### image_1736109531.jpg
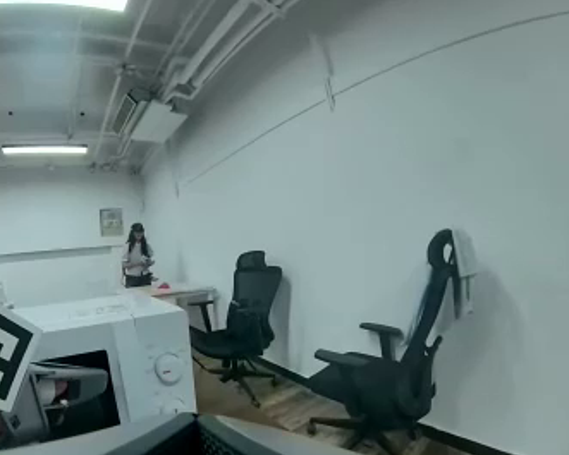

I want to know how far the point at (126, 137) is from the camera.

Around 11.7 feet.

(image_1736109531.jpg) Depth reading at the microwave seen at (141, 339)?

Around 1.0 feet.

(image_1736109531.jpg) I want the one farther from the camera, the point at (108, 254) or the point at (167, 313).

The point at (108, 254).

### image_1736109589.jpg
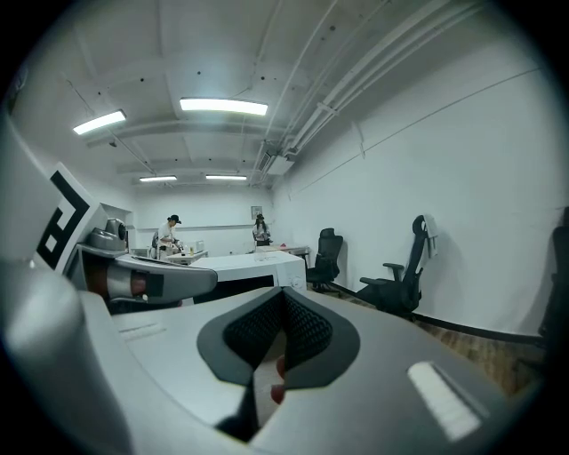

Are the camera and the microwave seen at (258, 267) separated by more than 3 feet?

No.

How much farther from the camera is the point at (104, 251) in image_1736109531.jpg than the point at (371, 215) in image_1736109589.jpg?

8.8 feet.

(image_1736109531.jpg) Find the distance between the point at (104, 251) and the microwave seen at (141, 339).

Around 17.1 feet.

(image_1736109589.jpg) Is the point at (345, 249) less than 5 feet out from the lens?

No.

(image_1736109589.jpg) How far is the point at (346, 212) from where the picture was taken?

Around 6.8 feet.

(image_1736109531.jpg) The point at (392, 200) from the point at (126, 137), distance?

Around 12.4 feet.

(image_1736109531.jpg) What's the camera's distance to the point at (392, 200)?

Around 5.3 feet.

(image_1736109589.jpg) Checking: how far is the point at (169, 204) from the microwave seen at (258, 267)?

Around 19.8 feet.

